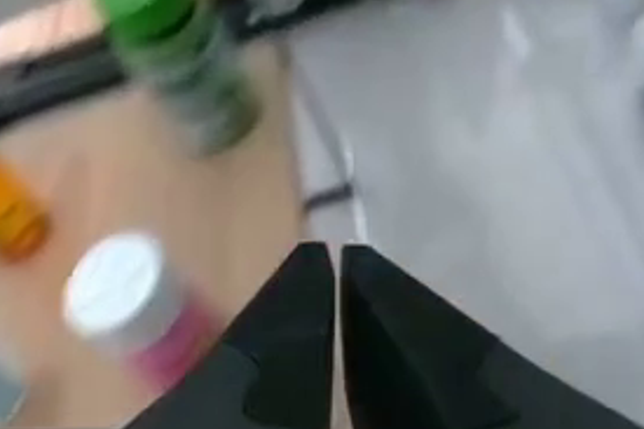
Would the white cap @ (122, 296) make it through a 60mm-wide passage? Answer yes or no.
yes
